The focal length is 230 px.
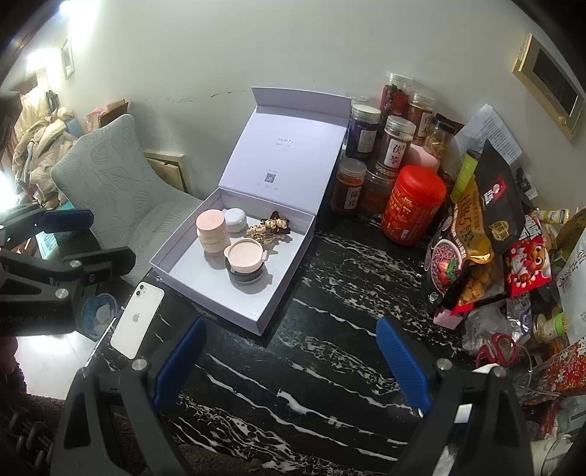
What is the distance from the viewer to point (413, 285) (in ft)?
1.282

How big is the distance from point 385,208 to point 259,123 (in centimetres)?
33.8

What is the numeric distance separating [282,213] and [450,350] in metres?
0.421

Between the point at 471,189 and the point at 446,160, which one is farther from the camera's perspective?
the point at 446,160

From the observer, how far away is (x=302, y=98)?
15.32 inches

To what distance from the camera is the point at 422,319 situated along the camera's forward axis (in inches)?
13.68

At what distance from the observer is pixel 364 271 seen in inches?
16.15

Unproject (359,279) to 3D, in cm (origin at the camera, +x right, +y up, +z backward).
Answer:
(12.5, -4.7, -39.9)

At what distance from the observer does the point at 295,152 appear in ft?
1.376

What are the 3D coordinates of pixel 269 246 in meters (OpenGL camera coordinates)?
(-0.041, 0.014, -0.433)

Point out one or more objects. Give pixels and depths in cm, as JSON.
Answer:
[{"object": "open lilac gift box", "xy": [264, 311], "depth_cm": 30.4}, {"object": "white phone", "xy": [137, 320], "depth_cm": 32.3}, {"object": "red canister", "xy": [411, 203], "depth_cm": 36.2}]

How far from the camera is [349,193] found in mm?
444

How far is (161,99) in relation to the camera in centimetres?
64.4

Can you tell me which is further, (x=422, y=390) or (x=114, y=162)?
(x=114, y=162)

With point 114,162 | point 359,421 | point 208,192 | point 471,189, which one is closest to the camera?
point 359,421

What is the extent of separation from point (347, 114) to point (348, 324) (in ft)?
1.325

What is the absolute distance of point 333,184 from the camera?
49.1cm

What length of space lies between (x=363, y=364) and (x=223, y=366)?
0.215 m
